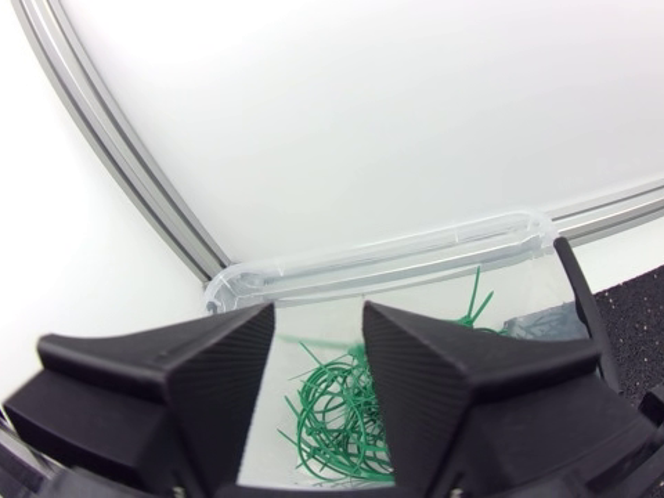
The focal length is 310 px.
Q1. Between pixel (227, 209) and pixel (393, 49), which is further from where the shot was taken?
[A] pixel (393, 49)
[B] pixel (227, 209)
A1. B

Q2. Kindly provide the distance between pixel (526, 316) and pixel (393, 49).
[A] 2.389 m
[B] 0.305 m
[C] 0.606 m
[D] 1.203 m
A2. B

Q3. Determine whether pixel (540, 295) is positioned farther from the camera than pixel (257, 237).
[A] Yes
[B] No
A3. B

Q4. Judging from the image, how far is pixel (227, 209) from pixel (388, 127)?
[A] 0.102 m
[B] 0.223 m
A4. B

